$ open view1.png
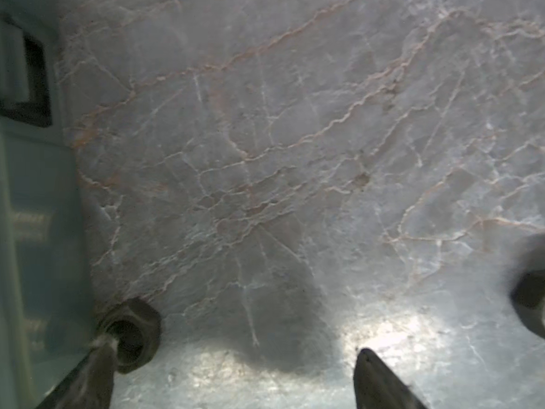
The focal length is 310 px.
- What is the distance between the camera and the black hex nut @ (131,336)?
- about 0.118 m
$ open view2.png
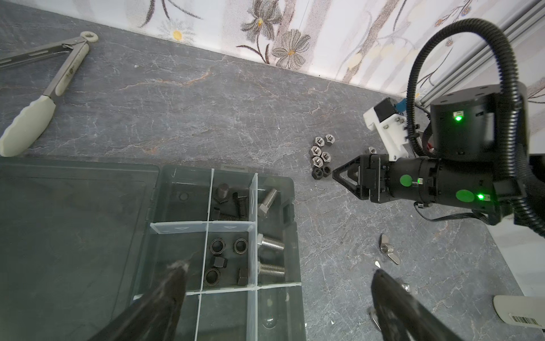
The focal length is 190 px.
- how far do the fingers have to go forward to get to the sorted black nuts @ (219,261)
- about 0.118 m
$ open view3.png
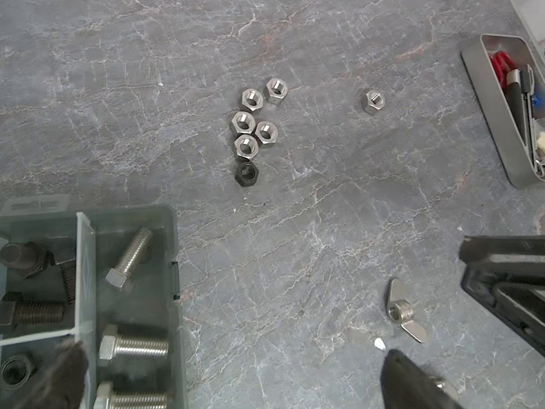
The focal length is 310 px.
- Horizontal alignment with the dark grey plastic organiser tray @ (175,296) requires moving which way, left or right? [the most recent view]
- left
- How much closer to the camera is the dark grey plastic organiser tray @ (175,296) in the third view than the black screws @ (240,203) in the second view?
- 0.074 m
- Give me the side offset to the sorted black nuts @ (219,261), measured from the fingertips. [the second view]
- 0.079 m to the left
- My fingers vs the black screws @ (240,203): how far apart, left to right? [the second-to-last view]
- 0.059 m to the left
